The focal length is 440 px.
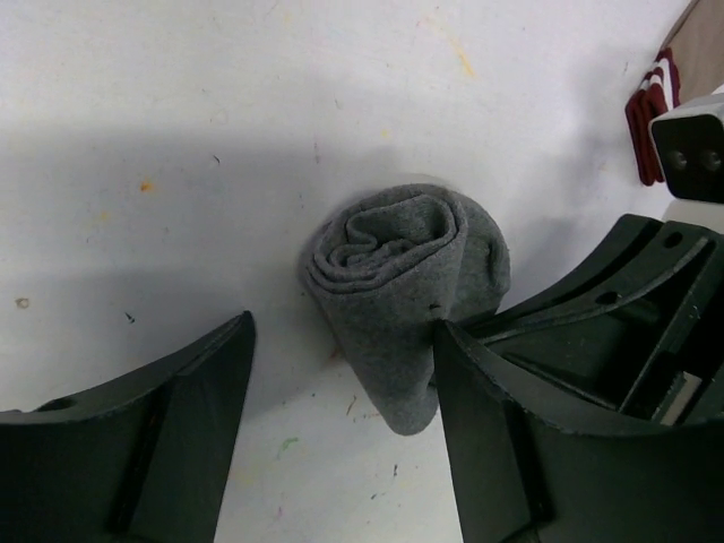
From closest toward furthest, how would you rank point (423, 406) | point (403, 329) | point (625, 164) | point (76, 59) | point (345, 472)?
point (76, 59)
point (403, 329)
point (423, 406)
point (345, 472)
point (625, 164)

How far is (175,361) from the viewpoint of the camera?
0.331ft

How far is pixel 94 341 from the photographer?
126 millimetres

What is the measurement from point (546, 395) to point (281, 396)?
10.9 cm

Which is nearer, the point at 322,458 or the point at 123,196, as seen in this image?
the point at 123,196

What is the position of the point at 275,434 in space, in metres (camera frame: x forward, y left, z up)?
(0.170, 0.033, -0.062)

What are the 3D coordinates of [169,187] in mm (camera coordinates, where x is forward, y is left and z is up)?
(130, 57, 26)

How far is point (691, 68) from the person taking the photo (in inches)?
12.60

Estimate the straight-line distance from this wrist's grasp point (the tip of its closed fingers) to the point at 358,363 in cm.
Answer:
2.0

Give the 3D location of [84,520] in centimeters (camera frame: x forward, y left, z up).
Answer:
(6.5, 4.1, -3.6)

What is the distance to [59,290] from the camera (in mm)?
119

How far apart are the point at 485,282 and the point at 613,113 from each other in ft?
0.576

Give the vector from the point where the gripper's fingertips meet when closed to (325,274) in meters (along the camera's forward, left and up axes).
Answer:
(0.006, 0.006, 0.018)

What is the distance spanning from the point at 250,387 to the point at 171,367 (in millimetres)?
66

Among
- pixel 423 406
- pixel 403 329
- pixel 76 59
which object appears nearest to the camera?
pixel 76 59

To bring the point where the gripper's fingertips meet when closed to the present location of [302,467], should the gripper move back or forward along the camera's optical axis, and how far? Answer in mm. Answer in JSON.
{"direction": "forward", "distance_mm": 32}

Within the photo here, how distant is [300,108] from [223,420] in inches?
4.03

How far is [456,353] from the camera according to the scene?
11.6cm

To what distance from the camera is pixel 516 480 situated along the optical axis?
7.1 centimetres

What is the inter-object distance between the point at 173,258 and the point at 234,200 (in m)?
0.026

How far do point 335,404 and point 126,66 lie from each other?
0.139 meters

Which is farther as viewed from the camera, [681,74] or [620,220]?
[681,74]

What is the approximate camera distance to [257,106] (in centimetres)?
14.2

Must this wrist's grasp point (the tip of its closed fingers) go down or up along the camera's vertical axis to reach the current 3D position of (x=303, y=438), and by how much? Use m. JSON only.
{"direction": "down", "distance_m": 0.049}

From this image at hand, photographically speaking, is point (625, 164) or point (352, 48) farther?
point (625, 164)

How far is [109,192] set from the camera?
0.121 metres

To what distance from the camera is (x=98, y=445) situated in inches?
2.47
